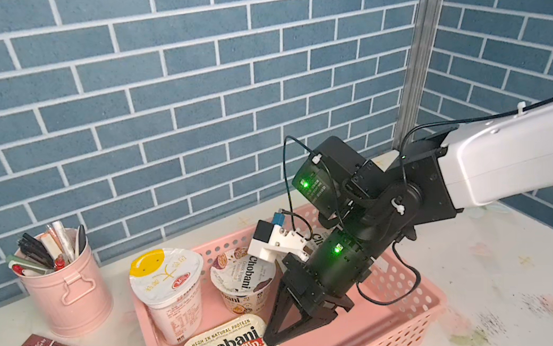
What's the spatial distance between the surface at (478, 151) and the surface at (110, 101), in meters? around 0.490 meters
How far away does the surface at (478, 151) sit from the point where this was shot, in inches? around 11.2 inches
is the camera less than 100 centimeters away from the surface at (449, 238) yes
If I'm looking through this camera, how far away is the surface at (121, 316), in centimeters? around 50.6 centimeters
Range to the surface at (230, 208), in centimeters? around 74.6 centimeters
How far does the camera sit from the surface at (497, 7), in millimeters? around 709 millimeters
